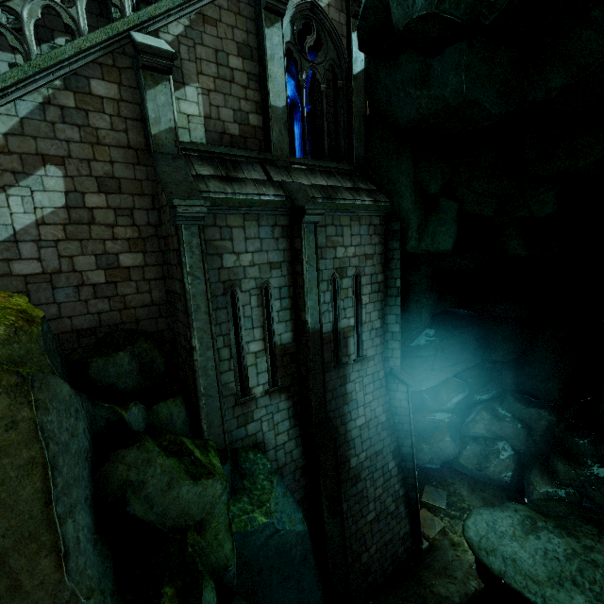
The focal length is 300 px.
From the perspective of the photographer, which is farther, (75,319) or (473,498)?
(473,498)

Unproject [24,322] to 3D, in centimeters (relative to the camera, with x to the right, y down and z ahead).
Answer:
(-399, 29, 434)

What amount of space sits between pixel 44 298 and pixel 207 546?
5751 millimetres

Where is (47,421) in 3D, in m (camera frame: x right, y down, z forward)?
(-2.80, 1.31, 3.32)

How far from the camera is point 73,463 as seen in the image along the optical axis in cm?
358

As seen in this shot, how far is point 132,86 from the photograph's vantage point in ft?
22.3

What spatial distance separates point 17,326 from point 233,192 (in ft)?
15.7

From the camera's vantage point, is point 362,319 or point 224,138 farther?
point 362,319

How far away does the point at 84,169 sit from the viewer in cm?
647

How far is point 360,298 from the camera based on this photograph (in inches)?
405

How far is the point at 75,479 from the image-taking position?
140 inches

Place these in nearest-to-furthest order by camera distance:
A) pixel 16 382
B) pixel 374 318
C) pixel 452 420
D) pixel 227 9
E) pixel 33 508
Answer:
1. pixel 33 508
2. pixel 16 382
3. pixel 227 9
4. pixel 374 318
5. pixel 452 420

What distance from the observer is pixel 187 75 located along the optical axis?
24.3ft

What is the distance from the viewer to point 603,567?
6590 mm

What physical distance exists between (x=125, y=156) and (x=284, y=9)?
5.76m

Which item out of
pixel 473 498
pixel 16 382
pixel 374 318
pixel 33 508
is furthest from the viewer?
pixel 473 498

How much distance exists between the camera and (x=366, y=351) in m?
10.8

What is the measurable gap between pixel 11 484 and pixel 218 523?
9.95 feet

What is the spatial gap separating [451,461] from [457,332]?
7709mm

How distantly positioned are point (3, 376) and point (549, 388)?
19.5 m

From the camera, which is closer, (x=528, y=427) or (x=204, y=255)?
(x=204, y=255)

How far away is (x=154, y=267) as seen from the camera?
24.5ft

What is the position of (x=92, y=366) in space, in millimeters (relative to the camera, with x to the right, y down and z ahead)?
(-3885, 1202, 5613)
